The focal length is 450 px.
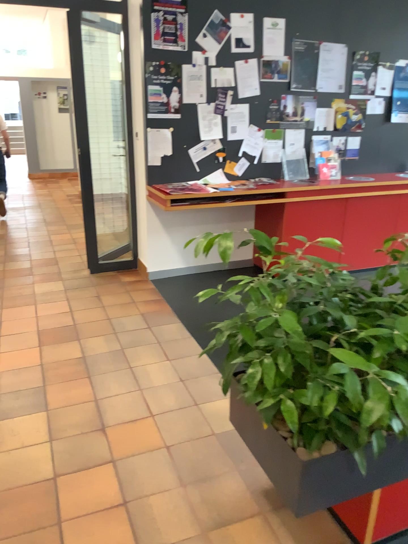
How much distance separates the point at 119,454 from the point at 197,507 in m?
0.47

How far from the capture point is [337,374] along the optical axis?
4.08 feet

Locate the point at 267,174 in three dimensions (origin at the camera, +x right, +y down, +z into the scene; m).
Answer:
(0.61, -0.87, 4.30)

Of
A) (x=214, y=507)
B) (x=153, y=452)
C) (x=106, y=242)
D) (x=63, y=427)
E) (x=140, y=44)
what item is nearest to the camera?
(x=214, y=507)

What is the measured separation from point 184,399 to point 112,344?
798 millimetres

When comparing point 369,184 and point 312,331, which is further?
point 369,184

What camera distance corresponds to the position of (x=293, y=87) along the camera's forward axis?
418cm

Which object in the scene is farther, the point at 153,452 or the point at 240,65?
the point at 240,65

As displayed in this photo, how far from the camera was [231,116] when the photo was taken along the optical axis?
4.03 m

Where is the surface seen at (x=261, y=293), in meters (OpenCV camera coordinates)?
(0.20, 0.09, 1.55)

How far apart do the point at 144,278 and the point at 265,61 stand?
7.33ft

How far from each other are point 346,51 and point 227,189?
5.96 ft

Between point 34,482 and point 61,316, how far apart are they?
1.69 meters

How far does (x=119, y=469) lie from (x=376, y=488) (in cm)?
107

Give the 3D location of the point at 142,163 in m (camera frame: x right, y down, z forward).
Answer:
(-0.52, -0.88, 3.88)

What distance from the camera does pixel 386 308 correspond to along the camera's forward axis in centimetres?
170

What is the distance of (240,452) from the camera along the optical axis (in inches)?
81.3

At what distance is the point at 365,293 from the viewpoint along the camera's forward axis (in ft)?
5.96

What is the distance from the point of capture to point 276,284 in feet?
5.38

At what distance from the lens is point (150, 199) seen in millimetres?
3828

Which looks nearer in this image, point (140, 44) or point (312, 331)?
point (312, 331)

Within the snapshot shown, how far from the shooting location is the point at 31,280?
4207 millimetres

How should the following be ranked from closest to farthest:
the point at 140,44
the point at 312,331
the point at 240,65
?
the point at 312,331
the point at 140,44
the point at 240,65
